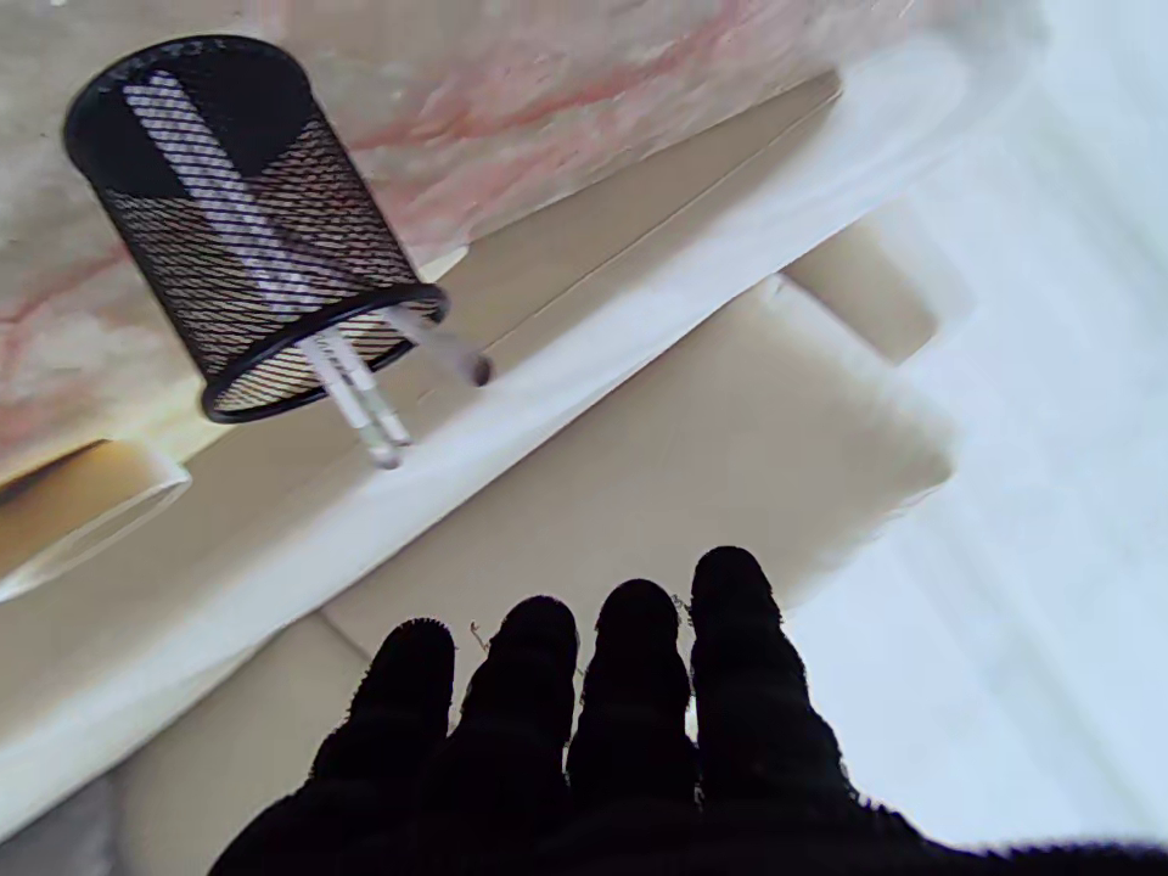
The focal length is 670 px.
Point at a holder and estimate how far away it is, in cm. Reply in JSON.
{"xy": [242, 230], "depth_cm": 20.1}
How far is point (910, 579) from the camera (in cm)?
53.6
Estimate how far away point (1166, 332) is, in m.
0.620
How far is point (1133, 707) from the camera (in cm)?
54.3
